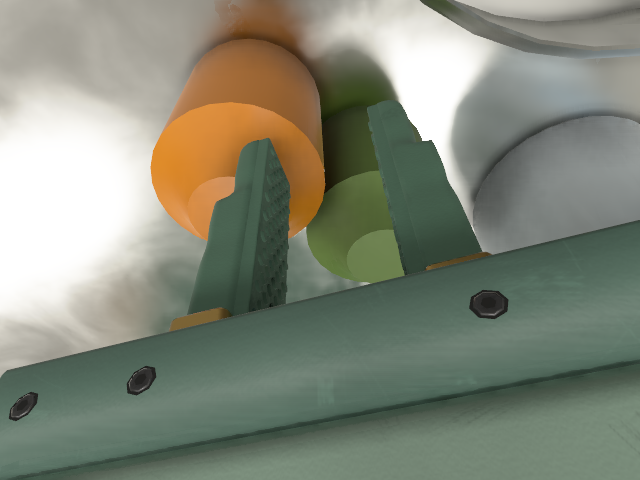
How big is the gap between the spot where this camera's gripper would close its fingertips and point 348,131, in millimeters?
73

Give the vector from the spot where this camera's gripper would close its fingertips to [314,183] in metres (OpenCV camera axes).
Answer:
(-0.004, 0.008, 0.029)

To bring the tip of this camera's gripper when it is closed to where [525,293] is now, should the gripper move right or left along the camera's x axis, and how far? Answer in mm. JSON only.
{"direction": "right", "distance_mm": 24}

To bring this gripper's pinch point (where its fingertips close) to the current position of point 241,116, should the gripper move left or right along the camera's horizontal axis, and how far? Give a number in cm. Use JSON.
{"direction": "left", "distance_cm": 2.9}

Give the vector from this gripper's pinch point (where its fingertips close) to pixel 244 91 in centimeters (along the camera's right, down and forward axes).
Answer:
(-3.0, -2.4, 1.8)

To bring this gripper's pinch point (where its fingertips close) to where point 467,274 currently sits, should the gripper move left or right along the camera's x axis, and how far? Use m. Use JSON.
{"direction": "right", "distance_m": 0.018}

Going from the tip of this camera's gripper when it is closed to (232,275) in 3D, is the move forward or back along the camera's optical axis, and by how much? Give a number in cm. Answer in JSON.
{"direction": "back", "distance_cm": 5.1}

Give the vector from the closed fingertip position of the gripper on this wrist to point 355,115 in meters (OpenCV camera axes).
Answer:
(0.016, -0.032, 0.078)

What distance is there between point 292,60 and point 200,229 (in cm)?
9.4

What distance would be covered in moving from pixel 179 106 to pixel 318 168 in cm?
5.8

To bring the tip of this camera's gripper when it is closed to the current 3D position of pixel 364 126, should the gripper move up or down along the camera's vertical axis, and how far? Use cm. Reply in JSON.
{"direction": "up", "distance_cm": 2.4}

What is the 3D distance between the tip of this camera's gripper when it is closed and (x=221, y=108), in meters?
0.041

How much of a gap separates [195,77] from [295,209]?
0.238 ft

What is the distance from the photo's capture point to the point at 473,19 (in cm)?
16.2

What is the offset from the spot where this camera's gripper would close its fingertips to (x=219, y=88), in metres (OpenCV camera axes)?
(-0.039, -0.026, 0.020)

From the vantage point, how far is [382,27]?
21.1cm

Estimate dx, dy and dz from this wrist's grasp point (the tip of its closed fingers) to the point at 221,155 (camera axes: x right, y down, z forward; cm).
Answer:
(-3.6, 0.1, 0.8)

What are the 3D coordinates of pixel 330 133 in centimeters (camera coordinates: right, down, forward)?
(0.5, -5.3, 22.7)

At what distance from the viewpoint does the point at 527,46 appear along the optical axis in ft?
0.561

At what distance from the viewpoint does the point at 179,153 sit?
0.541ft
